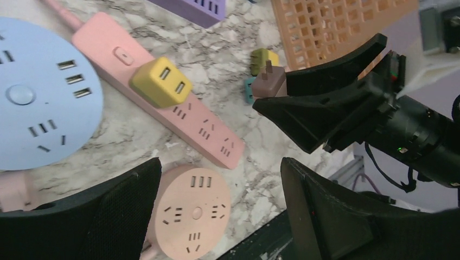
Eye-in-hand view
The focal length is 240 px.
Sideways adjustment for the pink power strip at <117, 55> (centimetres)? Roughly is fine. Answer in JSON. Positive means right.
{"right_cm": -10}
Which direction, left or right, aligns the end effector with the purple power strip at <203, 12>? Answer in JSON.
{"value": "left"}
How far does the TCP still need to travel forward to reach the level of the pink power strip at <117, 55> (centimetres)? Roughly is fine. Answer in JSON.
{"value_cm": 11}
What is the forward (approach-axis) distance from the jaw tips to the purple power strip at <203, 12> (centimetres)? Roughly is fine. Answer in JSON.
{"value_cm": 21}
